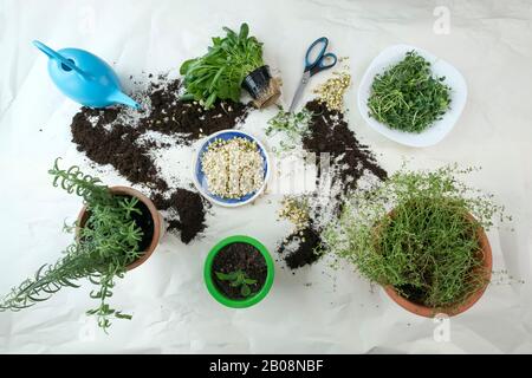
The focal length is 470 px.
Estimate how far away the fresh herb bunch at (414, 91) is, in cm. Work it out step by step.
Opposite edges: (380, 122), (444, 76)
Physical span parallel to the image plane: about 21.4 cm
Apparent span = sqrt((444 - 380)^2 + (122 - 76)^2) = 79 px
Distance from the camera = focal length * physical span / apparent span = 470 * 21.4 / 79 = 127.3 cm
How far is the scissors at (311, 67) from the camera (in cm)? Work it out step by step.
Opposite edges: (336, 56), (287, 112)
Physical span parallel to the image plane: about 21.2 cm
Apparent span = sqrt((336 - 287)^2 + (112 - 56)^2) = 74 px
Distance from the camera = focal length * physical span / apparent span = 470 * 21.2 / 74 = 134.6 cm
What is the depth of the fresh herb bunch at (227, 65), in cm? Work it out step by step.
Opposite edges: (183, 99), (256, 37)
Physical span parallel to the image plane: about 25.9 cm
Apparent span = sqrt((256 - 183)^2 + (99 - 37)^2) = 96 px
Distance from the camera = focal length * physical span / apparent span = 470 * 25.9 / 96 = 126.8 cm
